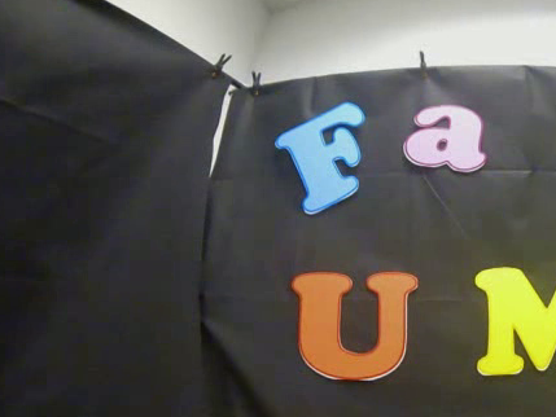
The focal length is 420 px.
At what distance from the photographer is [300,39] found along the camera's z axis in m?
2.180

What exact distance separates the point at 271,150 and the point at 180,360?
0.703 metres

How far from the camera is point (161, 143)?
1153 millimetres

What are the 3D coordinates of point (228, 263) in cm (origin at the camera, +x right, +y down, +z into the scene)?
(-13.9, 16.2, 113.4)

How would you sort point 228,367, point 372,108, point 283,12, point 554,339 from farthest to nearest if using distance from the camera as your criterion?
point 283,12
point 372,108
point 228,367
point 554,339

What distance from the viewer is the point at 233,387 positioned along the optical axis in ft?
3.238

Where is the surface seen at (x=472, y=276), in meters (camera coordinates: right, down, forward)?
(0.453, 0.179, 0.879)

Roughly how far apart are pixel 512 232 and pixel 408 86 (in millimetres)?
613

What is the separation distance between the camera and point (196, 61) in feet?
4.310

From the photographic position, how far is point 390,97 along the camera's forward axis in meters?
1.191

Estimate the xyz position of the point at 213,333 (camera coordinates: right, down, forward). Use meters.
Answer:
(-0.191, 0.356, 1.060)

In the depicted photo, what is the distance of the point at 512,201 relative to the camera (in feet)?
2.989

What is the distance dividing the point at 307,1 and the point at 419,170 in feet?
6.400

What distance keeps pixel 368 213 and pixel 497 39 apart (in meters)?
1.221

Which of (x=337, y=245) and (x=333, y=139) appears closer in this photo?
(x=337, y=245)

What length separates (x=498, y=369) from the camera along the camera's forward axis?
0.762 m

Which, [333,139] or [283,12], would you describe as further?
[283,12]

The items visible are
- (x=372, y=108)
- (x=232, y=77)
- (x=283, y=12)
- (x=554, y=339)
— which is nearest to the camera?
(x=554, y=339)

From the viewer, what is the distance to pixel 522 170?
93.1cm

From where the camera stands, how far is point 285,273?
1063 millimetres

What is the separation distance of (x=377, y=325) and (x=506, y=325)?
0.306m

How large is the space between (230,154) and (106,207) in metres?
0.456

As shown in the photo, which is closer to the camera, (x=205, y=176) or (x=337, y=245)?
(x=337, y=245)
